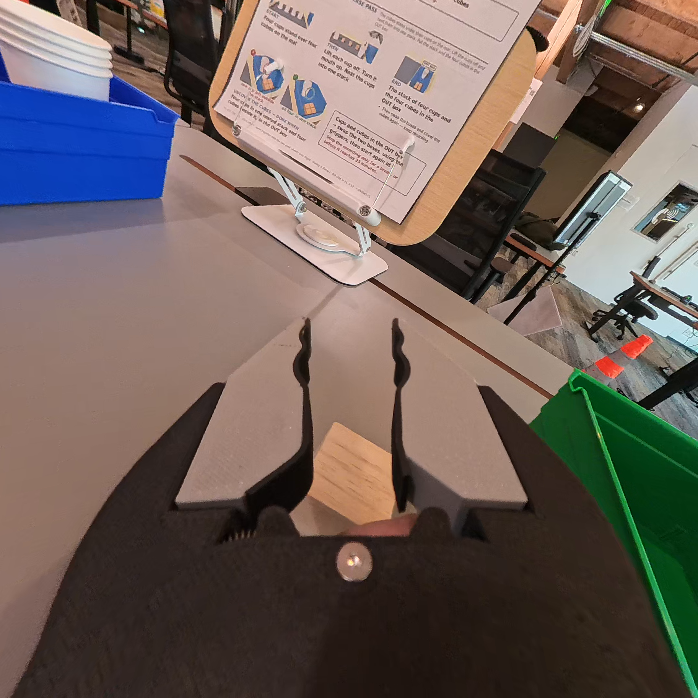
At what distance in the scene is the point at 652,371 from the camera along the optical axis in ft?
11.854

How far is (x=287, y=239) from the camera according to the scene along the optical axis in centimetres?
47.1

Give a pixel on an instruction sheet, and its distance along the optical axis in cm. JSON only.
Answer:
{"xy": [363, 82], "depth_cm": 34.6}

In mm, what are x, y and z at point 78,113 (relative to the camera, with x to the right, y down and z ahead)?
(-247, -217, 288)

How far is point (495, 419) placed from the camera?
0.081m

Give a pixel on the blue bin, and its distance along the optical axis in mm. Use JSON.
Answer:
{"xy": [73, 149], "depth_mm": 305}

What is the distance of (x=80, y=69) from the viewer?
0.311 meters

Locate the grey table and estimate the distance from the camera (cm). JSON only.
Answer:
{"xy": [145, 300], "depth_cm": 27.6}

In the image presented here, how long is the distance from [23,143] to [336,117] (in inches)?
11.63

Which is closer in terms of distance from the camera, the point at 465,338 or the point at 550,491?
the point at 550,491

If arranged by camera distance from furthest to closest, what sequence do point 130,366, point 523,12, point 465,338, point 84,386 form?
point 465,338, point 523,12, point 130,366, point 84,386

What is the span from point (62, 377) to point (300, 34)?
1.413ft

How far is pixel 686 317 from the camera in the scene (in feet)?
9.898

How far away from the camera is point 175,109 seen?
363.7 centimetres

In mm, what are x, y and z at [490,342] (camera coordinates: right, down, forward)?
(234, -11, 500)

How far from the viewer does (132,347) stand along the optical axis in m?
0.237

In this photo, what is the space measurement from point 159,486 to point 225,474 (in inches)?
0.52

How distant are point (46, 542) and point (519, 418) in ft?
0.678

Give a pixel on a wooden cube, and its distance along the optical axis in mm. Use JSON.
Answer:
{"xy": [353, 475], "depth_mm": 173}

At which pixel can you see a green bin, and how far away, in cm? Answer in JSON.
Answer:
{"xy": [641, 479], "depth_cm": 29.3}

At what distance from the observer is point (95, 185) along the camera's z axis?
34.5 cm

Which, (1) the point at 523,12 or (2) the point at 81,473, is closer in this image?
(2) the point at 81,473
